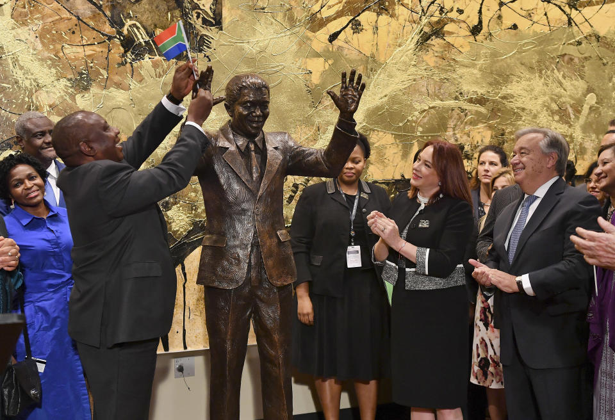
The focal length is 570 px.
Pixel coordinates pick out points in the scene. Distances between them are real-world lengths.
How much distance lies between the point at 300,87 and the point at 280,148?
1.63 meters

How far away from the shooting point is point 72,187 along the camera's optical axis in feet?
7.44

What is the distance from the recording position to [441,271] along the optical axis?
3123mm

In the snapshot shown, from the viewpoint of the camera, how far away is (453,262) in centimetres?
316

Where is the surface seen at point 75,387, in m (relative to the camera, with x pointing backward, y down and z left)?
(-3.02, 0.94, 1.22)

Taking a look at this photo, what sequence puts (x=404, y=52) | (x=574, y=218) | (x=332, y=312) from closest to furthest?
1. (x=574, y=218)
2. (x=332, y=312)
3. (x=404, y=52)

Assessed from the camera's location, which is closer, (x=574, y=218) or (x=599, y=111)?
(x=574, y=218)

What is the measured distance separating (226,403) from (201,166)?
1102 millimetres

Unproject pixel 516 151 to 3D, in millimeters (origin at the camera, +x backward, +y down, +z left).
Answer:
(-3139, -321, -1146)

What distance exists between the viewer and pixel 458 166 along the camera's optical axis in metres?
3.28

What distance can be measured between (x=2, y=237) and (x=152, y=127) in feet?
2.94

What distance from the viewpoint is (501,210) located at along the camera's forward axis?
3.70m

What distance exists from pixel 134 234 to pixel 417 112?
296cm

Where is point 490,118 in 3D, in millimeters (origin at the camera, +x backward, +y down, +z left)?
(-4859, -774, -1551)

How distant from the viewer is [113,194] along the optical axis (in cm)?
219

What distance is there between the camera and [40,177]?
3059 millimetres

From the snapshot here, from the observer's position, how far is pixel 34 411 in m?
2.92

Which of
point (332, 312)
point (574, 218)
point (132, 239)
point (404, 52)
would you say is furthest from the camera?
point (404, 52)

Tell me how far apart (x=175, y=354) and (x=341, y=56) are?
8.24 ft

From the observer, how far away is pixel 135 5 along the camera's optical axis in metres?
3.83

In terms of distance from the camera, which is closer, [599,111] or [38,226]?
[38,226]

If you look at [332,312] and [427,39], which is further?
[427,39]

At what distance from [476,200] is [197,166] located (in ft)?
8.33
